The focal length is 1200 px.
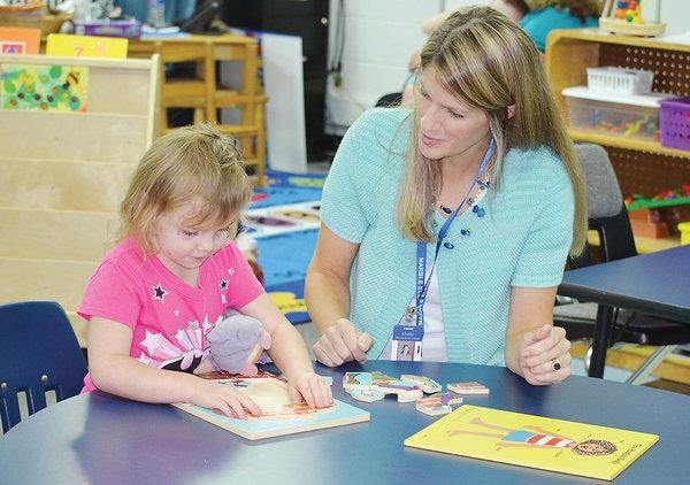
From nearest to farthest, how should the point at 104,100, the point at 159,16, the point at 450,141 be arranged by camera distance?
1. the point at 450,141
2. the point at 104,100
3. the point at 159,16

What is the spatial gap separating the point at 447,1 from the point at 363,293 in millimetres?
5154

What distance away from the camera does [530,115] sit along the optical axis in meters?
2.17

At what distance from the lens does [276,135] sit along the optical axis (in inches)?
306

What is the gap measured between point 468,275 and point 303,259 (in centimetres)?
336

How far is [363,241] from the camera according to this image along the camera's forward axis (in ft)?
7.60

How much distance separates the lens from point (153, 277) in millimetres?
1906

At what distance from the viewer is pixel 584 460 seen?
5.21 feet

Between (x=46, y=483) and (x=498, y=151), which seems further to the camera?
(x=498, y=151)

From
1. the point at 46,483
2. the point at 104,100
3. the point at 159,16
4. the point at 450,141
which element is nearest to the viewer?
the point at 46,483

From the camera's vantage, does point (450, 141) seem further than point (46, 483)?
Yes

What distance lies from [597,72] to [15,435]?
10.4ft

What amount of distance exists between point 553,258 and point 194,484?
0.97 metres

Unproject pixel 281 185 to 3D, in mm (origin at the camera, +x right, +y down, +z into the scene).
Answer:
(-386, -344, 7262)

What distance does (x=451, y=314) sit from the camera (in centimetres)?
221

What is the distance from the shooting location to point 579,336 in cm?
355

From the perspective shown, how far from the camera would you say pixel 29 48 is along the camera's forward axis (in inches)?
158

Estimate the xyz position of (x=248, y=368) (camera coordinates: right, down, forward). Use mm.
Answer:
(-155, 203, 1932)

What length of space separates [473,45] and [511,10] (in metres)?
2.82

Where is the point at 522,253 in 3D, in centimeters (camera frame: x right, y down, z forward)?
(33, 2, 221)

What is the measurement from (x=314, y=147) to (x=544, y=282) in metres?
5.97

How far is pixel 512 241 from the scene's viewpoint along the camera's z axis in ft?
7.20

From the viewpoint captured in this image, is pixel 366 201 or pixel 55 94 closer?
pixel 366 201
